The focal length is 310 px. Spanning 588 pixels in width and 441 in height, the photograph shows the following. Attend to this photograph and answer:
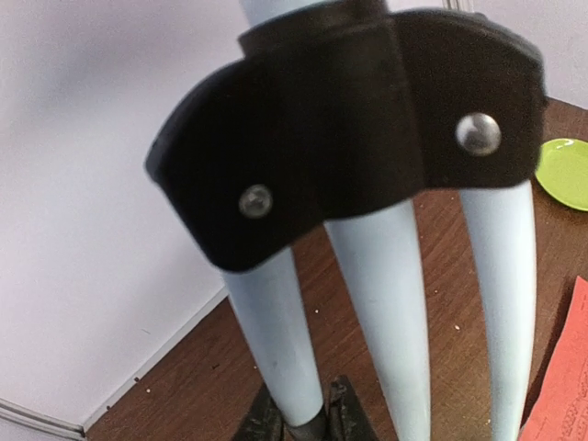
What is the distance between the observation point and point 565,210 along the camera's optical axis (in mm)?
319

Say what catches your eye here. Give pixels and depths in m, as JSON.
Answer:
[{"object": "black hub", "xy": [349, 119], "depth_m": 0.042}]

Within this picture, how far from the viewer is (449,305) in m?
0.33

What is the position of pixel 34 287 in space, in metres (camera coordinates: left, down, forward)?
(0.365, 0.078, 0.308)

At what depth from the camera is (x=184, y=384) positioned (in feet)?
1.31

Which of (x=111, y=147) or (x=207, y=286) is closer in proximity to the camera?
(x=111, y=147)

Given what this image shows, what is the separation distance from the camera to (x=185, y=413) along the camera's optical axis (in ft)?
1.21

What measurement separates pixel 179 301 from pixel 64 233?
21.3 cm

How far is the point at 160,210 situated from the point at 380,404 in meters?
0.36

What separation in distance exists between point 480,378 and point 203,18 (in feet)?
1.70

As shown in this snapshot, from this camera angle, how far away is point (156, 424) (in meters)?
0.37

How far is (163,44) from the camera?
296mm

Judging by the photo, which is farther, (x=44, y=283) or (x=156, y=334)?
(x=156, y=334)

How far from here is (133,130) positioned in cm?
32.3

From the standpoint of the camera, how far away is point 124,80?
11.39 inches

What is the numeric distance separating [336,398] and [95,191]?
374 millimetres

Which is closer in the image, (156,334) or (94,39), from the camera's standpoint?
(94,39)

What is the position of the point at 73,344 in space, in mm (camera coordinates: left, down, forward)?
(361, 182, 373)
